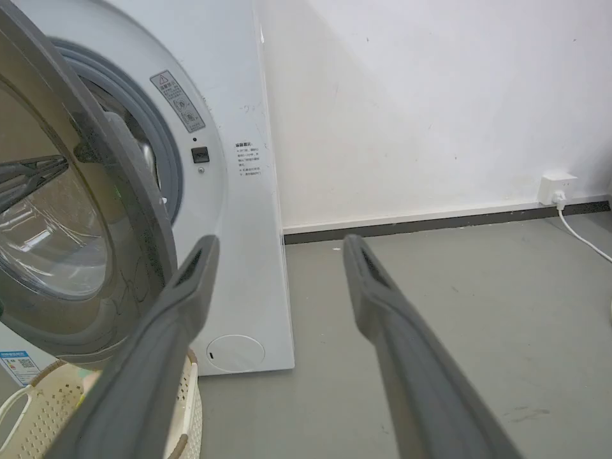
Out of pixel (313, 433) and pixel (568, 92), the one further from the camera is pixel (568, 92).
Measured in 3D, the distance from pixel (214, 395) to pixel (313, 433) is 0.209 metres.
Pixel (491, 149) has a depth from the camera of 0.990 metres.
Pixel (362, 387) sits 0.628 metres from the camera.
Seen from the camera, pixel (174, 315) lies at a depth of 0.075 metres.
